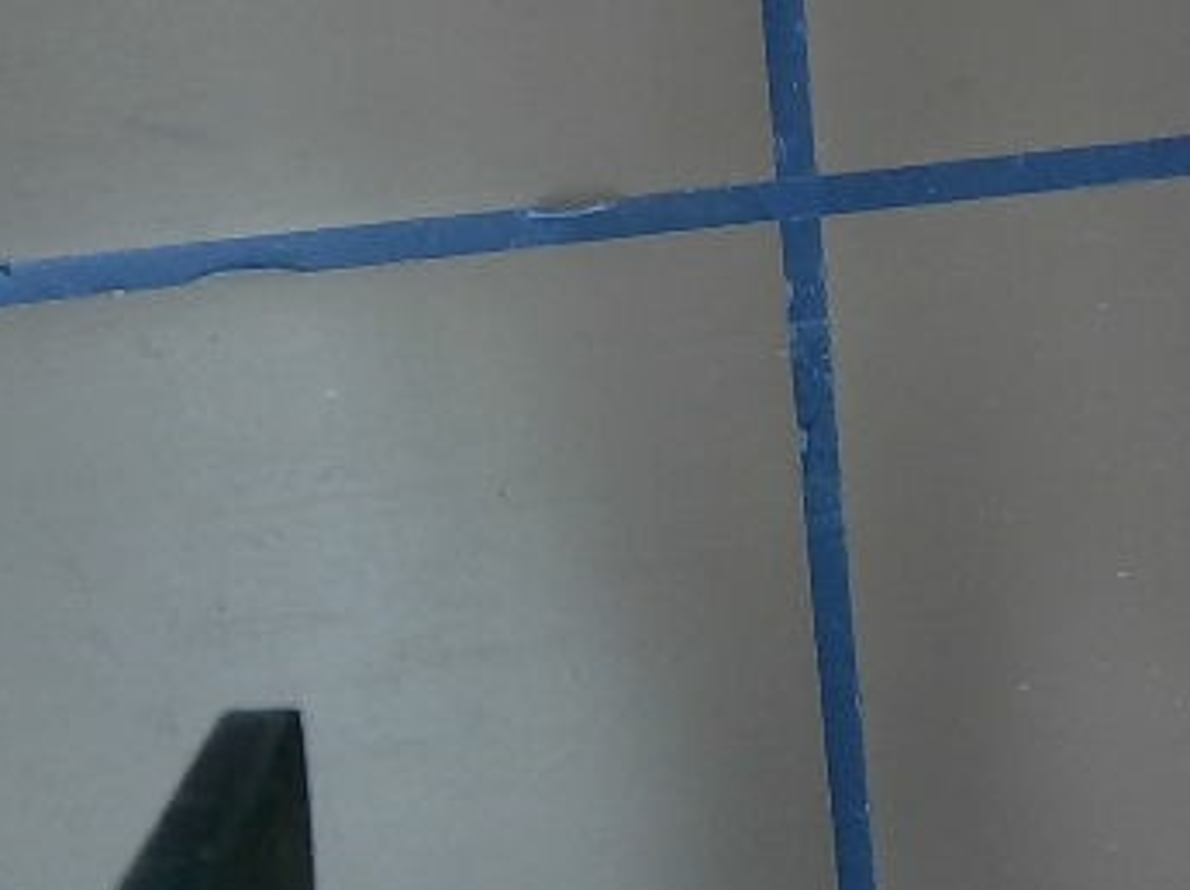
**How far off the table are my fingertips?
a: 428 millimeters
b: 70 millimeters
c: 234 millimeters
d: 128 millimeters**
c: 234 millimeters

